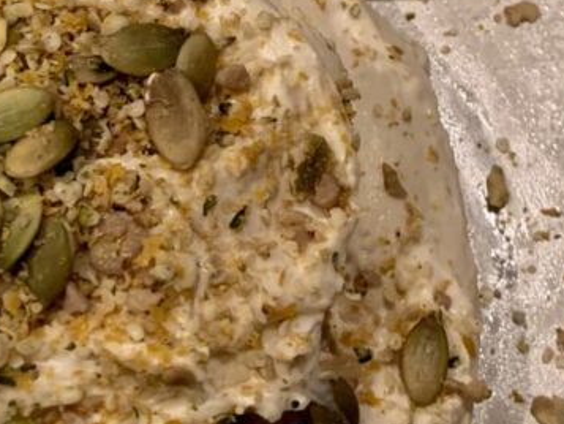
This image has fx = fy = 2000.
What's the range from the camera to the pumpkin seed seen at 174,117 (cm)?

25.7 centimetres

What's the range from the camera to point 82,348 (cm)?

25.1 centimetres

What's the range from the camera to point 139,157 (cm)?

25.9 centimetres

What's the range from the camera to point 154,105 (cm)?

25.8 centimetres

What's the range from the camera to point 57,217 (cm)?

25.4 centimetres

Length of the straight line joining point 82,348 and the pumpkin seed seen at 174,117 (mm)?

31 millimetres

